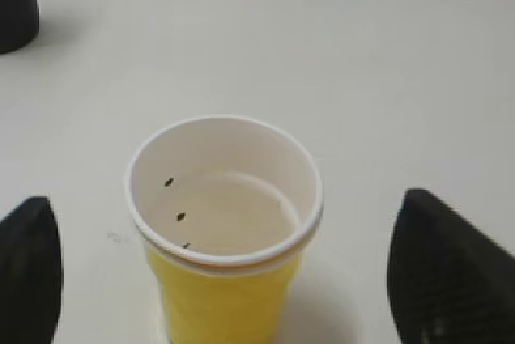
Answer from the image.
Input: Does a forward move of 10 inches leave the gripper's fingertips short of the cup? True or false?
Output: false
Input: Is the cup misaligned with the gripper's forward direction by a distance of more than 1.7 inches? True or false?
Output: true
